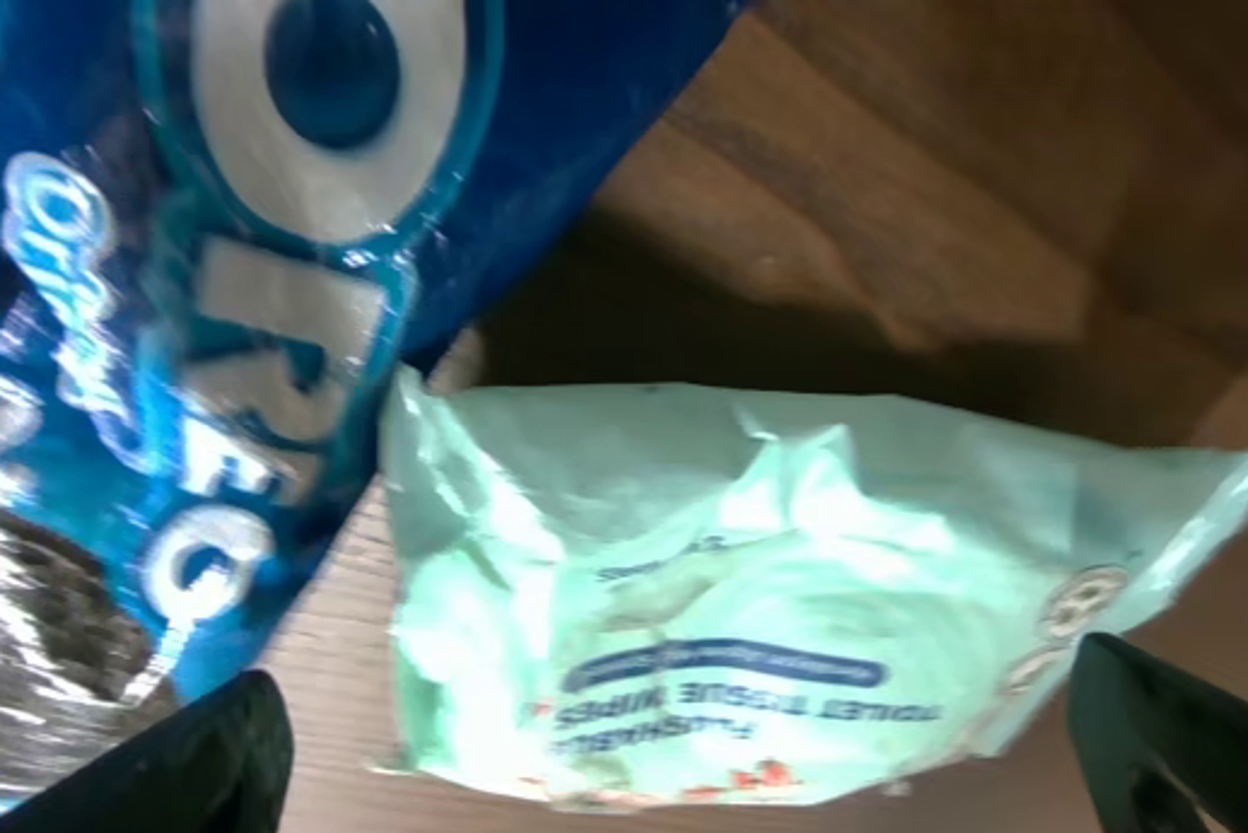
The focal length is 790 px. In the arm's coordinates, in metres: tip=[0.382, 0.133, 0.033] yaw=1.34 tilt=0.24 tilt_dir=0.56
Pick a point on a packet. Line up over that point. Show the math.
Packet: pixel (756, 590)
Going straight down, the gripper lands at: (639, 637)
Error right in the image ≈ 0.017 m
Error up in the image ≈ 0.002 m
Image right, in the arm's axes = (cos(yaw), sin(yaw)) = (cos(1.34), sin(1.34)) = (0.229, 0.973)
Image up, in the arm's axes = (-sin(yaw), cos(yaw)) = (-0.973, 0.229)
Move = error right × image right + error up × image up = 0.017 × (0.229, 0.973) + 0.002 × (-0.973, 0.229) = (0.002, 0.017) m
Target = tip + move = (0.382, 0.133) + (0.002, 0.017) = (0.384, 0.150) m
Distance to move = √(0.002² + 0.017²) = 0.017 m
Lined up to begin with (within 0.02 m)? 0.017 < 0.02, so yes
